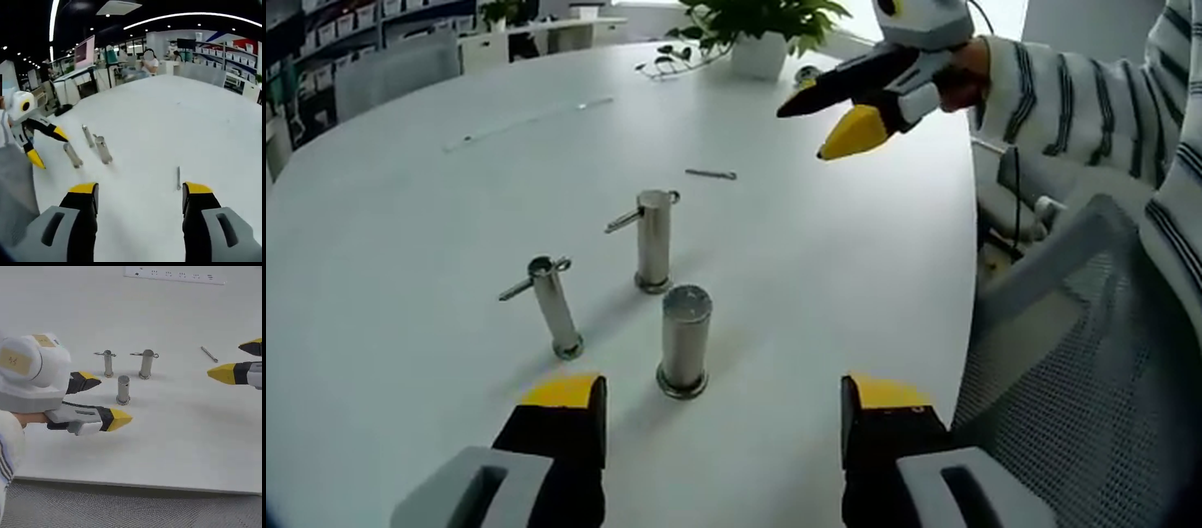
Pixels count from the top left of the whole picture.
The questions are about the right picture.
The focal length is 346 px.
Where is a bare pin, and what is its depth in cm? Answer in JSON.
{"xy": [683, 338], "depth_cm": 13.3}
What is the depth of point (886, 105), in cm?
19.2
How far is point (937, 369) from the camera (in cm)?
18.4
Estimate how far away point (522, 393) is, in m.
0.144
